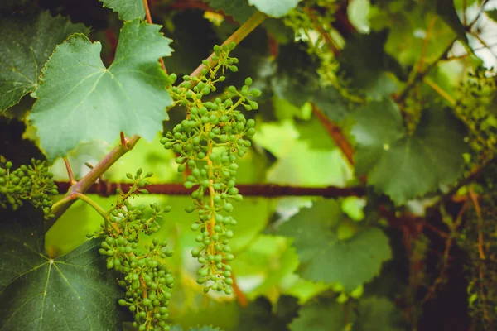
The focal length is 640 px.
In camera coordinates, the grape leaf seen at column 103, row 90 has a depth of 35.1 centimetres.
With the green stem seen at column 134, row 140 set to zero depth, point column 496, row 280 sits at 10.3 centimetres.
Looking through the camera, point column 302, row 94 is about 53.4 centimetres away.
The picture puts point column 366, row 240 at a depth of 53.6 centimetres.
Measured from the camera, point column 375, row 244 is 53.1 centimetres away.
